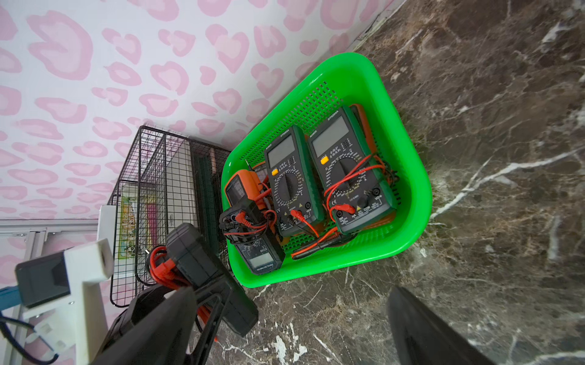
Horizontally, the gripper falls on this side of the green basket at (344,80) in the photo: left
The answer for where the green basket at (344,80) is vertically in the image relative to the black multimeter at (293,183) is up.
